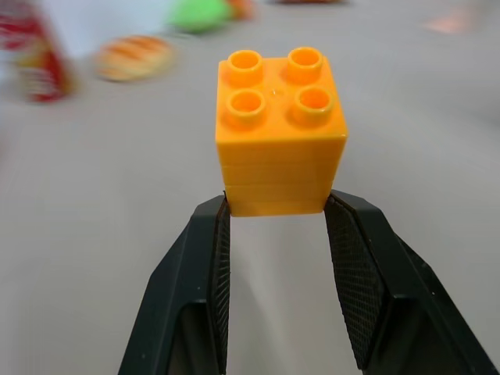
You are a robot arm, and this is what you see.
1. Measure the width of the yellow-orange cube from the image. In centimeters, please. Round it. Digits only.
3
2. What's the physical length of the yellow-orange cube, in centimeters? Round it. Digits only.
5
